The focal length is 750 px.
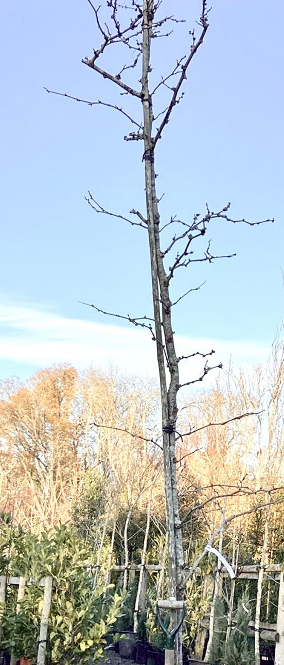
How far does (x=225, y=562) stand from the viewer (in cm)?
227

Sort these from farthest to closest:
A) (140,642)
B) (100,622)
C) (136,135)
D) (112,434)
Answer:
(112,434), (140,642), (100,622), (136,135)

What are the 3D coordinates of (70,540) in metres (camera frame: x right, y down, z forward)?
(-0.74, 2.16, 7.64)

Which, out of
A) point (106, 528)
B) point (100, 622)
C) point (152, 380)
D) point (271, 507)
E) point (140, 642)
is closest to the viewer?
point (100, 622)

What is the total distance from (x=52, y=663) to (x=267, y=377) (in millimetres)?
6002

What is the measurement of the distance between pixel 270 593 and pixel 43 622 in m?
3.25

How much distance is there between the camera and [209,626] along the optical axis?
346 inches

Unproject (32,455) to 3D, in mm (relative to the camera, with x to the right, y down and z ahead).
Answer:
(-4305, 4815, 29128)

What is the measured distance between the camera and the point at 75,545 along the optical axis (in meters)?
7.59

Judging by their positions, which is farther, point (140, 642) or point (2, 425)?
point (2, 425)

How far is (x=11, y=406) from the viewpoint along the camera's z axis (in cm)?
3015

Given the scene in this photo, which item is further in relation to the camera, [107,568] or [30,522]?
[30,522]

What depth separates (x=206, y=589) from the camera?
9.37 meters

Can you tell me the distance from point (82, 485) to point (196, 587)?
347 inches

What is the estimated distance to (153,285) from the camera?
2739 millimetres

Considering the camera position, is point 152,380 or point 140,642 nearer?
point 140,642

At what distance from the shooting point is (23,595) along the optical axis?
8.02 m

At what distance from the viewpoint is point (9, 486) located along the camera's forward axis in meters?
23.0

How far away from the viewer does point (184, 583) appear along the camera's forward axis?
257 centimetres

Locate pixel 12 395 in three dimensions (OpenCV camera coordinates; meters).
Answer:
(-5.32, 2.59, 30.59)

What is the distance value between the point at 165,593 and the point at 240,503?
168 centimetres

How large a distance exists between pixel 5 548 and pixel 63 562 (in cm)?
258

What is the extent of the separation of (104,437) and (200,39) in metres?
18.0
